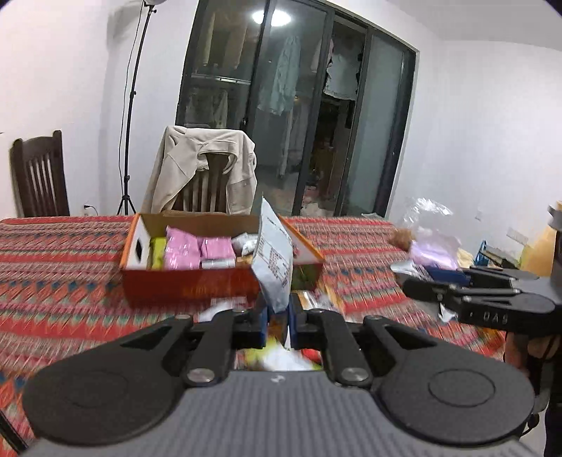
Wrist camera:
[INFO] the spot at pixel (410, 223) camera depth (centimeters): 73
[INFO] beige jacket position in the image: (180, 158)
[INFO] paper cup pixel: Can't see any paper cup
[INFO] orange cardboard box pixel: (185, 281)
